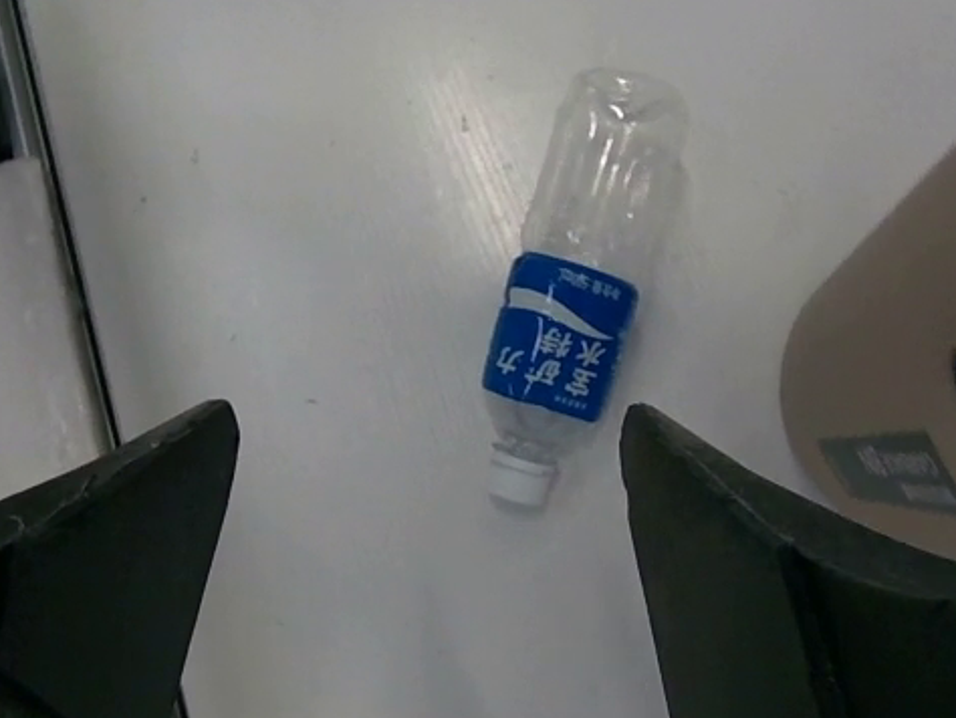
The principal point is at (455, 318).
(1) Using camera axes x right, y down, z forward, what displacement in millimetres would take the gripper's fingertips to the bottle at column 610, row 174?
Solution: (88, -96, 273)
(2) Position of the label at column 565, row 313 w.r.t. the fingertips, camera axes x right, y down, z forward, in millimetres.
Solution: (55, -22, 209)
